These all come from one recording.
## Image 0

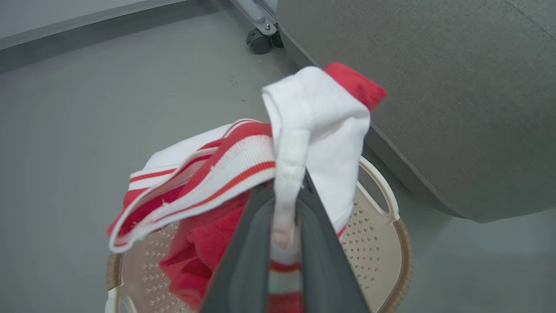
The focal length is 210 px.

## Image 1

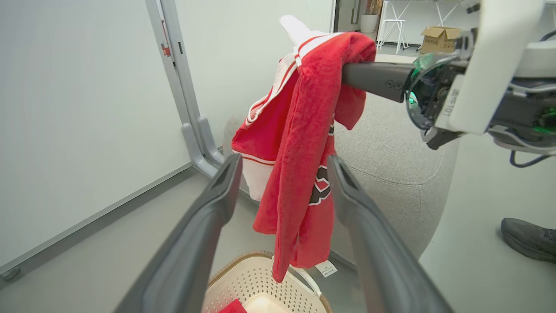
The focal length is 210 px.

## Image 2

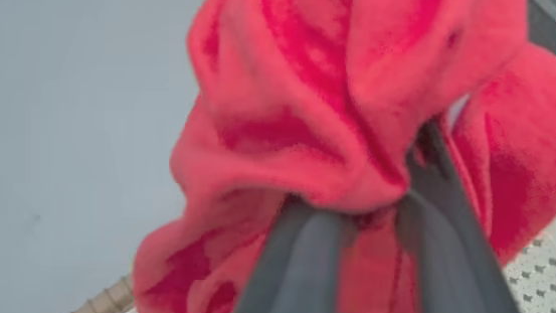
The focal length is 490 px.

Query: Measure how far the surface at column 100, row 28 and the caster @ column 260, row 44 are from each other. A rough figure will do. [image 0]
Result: Around 17 inches, point to point.
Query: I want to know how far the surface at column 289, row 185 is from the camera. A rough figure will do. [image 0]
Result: It's 3 inches away.
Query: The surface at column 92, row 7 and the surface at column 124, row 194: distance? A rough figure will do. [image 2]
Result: roughly 7 inches
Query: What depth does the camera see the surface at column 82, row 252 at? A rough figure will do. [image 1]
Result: Roughly 25 inches.
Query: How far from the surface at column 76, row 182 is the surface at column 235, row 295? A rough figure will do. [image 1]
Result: About 23 inches.
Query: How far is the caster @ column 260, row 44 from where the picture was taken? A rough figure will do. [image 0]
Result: It's roughly 22 inches from the lens.
